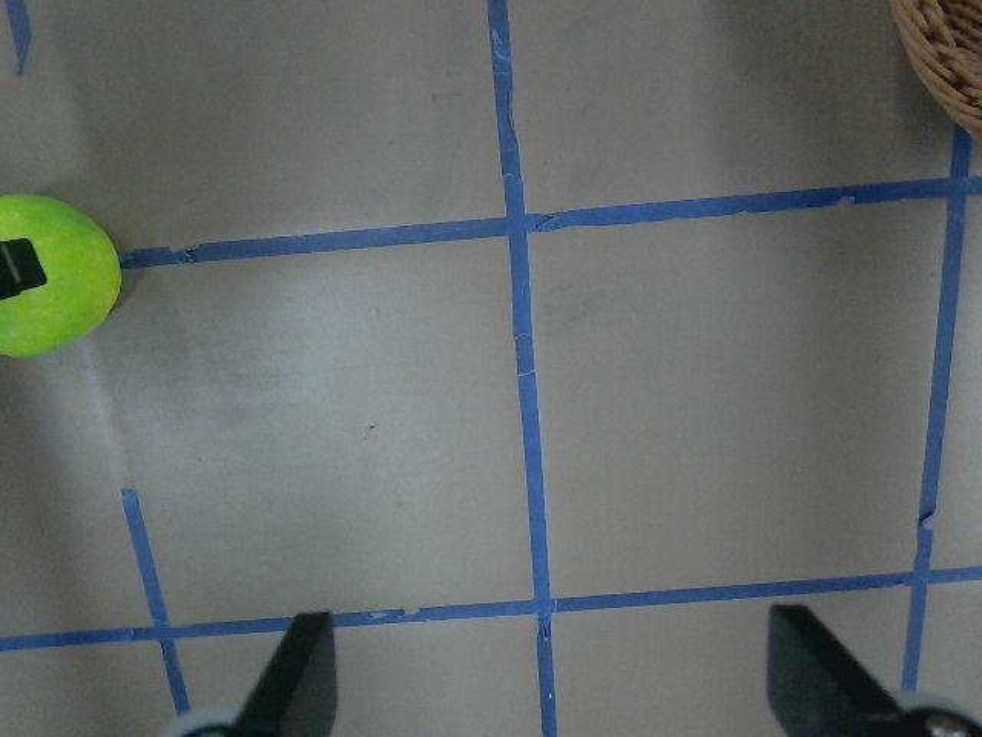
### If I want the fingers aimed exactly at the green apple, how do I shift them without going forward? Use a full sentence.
Pointing the fingers straight at the green apple calls for a shift of 22.2 centimetres left and 6.3 centimetres up.

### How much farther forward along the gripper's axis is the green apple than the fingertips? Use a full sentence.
In the gripper's forward direction, the gap from the tips to the green apple measures 18.6 centimetres.

